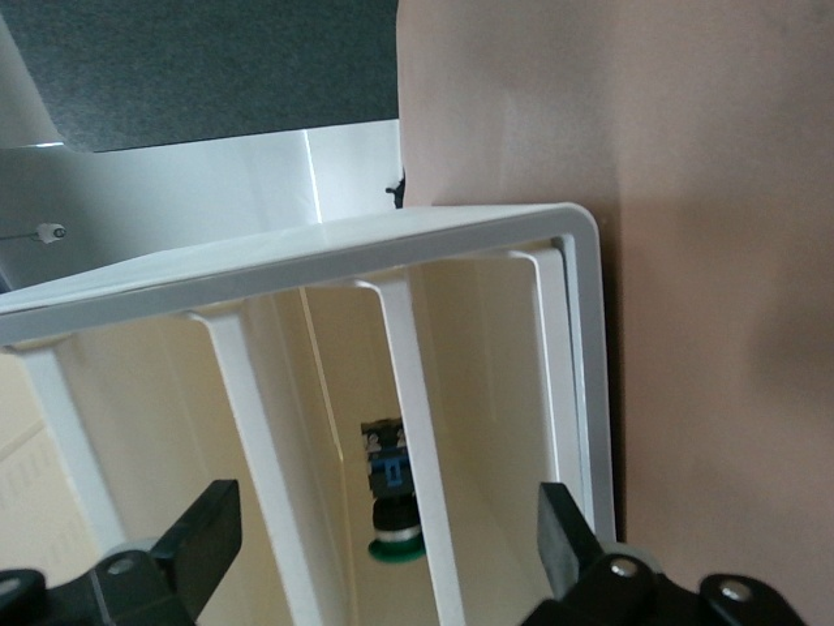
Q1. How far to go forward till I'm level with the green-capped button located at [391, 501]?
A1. Around 126 millimetres

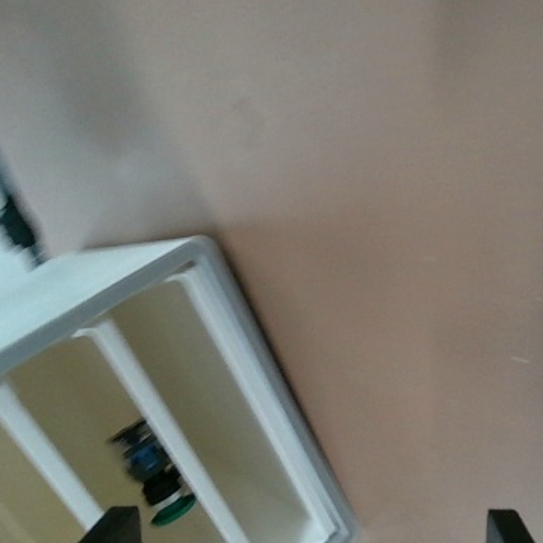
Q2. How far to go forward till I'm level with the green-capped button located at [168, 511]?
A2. Around 274 millimetres

